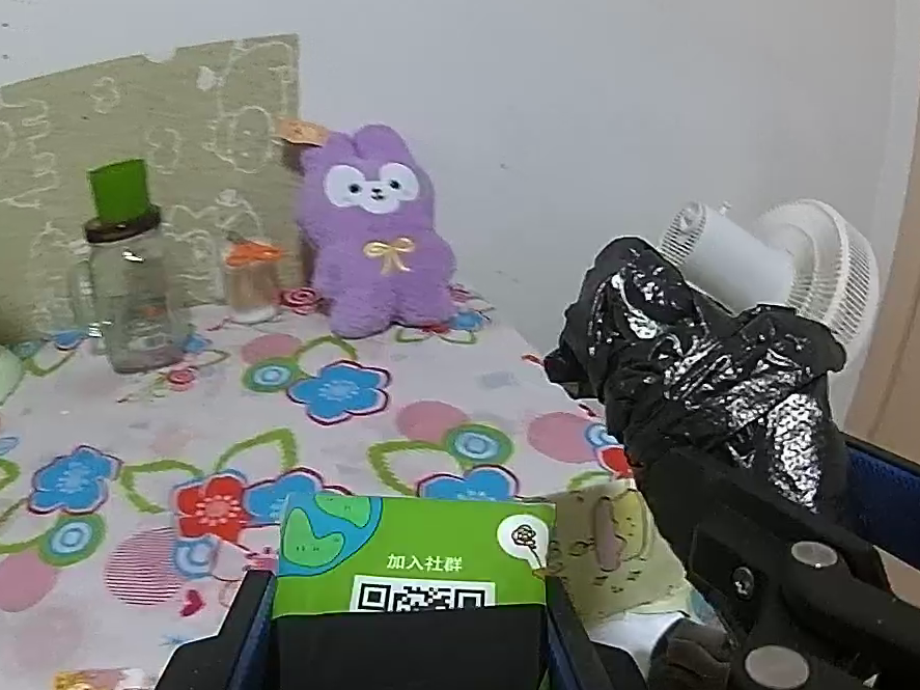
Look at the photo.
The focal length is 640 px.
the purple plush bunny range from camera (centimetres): 57.1
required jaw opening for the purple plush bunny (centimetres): 11.8
